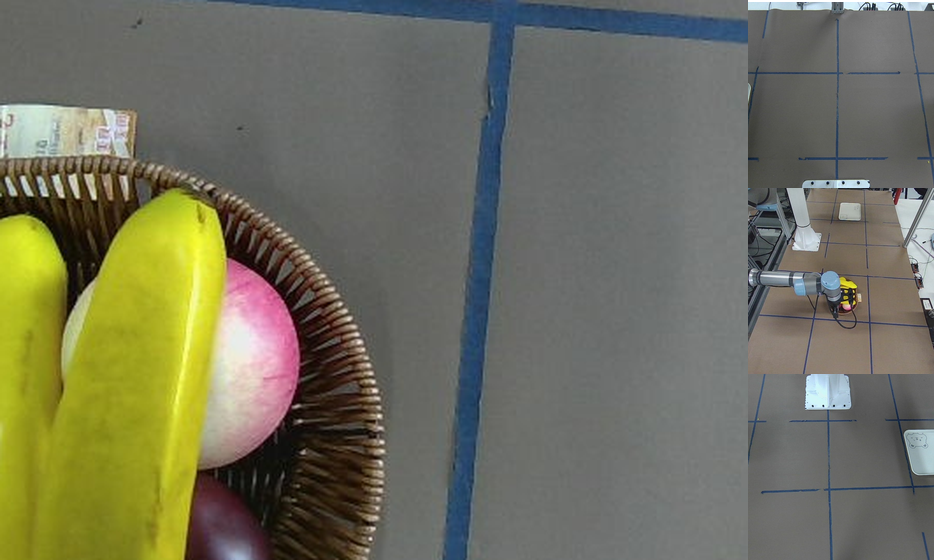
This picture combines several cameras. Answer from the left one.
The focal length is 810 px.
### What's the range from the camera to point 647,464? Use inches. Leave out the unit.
13.3

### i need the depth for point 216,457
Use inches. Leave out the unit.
11.2

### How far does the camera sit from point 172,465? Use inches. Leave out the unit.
8.9

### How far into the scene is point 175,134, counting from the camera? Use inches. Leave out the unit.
14.3

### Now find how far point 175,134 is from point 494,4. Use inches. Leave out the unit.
5.9

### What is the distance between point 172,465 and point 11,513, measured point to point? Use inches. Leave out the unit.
2.2

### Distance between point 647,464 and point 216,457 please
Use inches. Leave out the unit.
7.1

